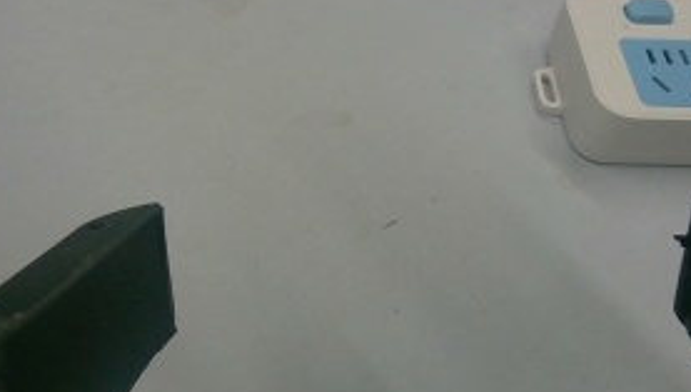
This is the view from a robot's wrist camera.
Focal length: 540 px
[request] Looking at this photo, what's the depth of the spot at (x=420, y=171)?
[reply] 20.0 centimetres.
[request] Looking at this photo, what's the depth of the spot at (x=535, y=285)?
[reply] 17.5 centimetres.
[request] Looking at this photo, what's the depth of the spot at (x=295, y=136)?
[reply] 20.8 centimetres.
[request] Looking at this photo, what's the depth of the spot at (x=101, y=81)?
[reply] 22.3 centimetres.
[request] Looking at this photo, what's the depth of the spot at (x=437, y=73)?
[reply] 22.8 centimetres.
[request] Looking at this photo, what's the depth of the spot at (x=552, y=163)?
[reply] 20.2 centimetres.
[request] Estimate the distance between the camera and the spot at (x=235, y=315).
[reply] 16.9 centimetres.
